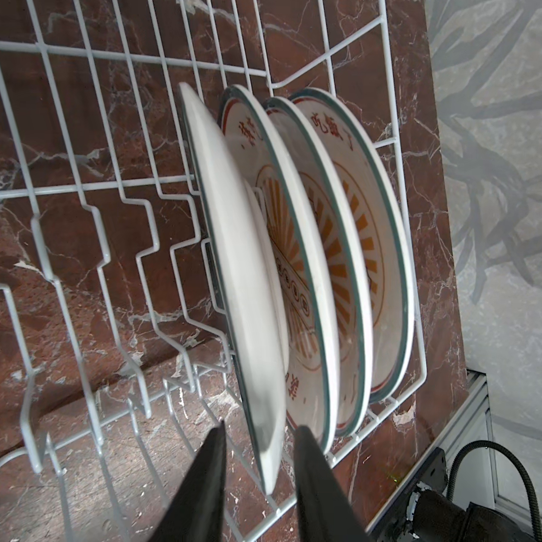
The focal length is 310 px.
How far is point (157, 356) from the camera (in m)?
0.252
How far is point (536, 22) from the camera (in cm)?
45.3
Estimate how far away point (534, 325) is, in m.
0.557
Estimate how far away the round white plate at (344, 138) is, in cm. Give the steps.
Actual size ≈ 13.3 cm
Edges: (328, 93), (403, 375)
Size in the image = √((403 - 328)² + (375 - 93)²) = 292 px
Depth = focal length × actual size / size in the image = 310 × 13.3 / 292 = 14.1 cm
